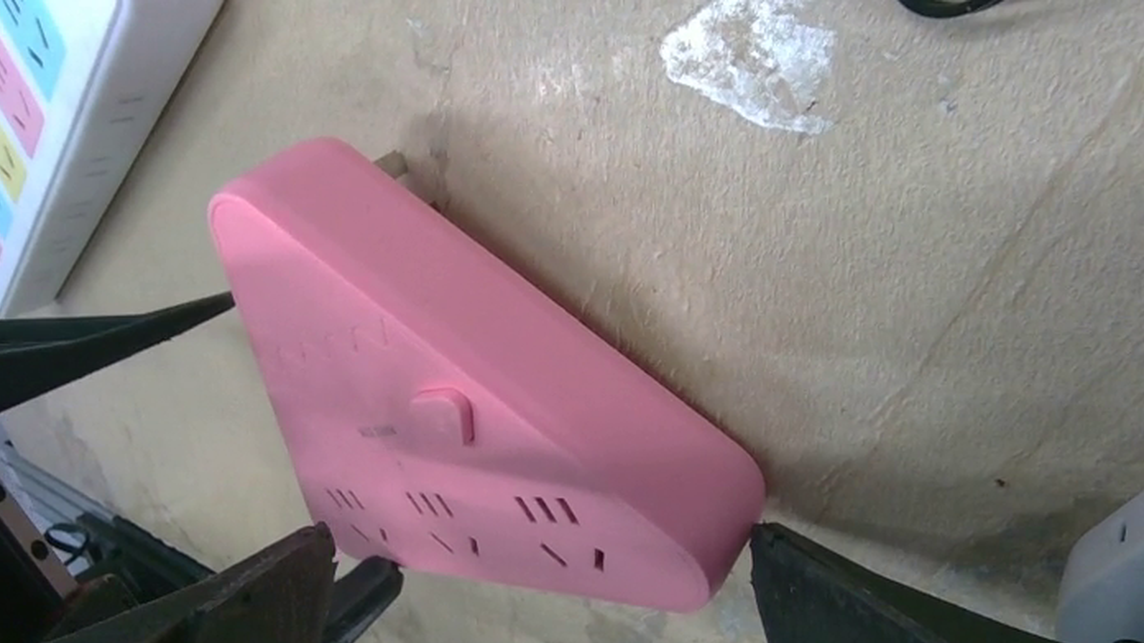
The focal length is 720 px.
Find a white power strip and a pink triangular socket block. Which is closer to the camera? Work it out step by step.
White power strip: at (48, 73), depth ≈ 21.6 cm
Pink triangular socket block: at (507, 464), depth ≈ 14.7 cm
Compare the depths: 14.7 < 21.6
Answer: pink triangular socket block
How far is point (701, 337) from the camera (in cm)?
15.2
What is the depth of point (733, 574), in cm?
17.7
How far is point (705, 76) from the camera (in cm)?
12.7
